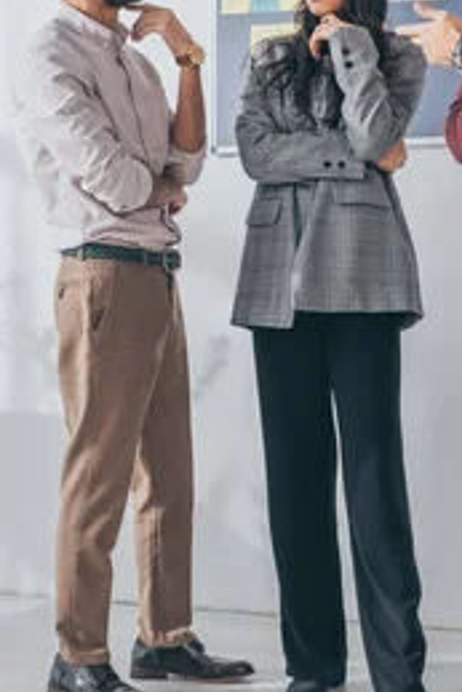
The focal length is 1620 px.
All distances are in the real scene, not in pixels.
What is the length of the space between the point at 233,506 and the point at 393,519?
1107 millimetres

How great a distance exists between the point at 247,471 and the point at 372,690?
0.91 meters

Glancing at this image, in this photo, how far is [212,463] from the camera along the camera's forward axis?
150 inches

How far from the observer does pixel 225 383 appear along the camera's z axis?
150 inches

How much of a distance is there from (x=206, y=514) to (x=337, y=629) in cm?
93

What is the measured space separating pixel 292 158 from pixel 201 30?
1.15 m

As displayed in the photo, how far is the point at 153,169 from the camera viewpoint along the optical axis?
2989 mm

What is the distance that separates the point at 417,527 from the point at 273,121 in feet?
3.86

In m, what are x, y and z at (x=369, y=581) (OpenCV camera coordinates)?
(0.24, 0.40, 2.75)

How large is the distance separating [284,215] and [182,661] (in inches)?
35.7

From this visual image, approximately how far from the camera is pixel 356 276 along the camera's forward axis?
270cm

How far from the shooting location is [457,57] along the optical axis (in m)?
2.69

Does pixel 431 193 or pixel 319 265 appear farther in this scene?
pixel 431 193

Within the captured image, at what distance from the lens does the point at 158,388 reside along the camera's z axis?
3.06 metres

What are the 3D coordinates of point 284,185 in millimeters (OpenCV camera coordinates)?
(93, -276, 2833)

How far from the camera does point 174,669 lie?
312cm

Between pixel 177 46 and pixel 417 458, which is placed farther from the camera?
pixel 417 458

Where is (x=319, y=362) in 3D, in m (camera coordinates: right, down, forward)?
(0.15, 0.03, 2.83)

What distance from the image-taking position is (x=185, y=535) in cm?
311

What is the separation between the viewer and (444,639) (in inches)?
137
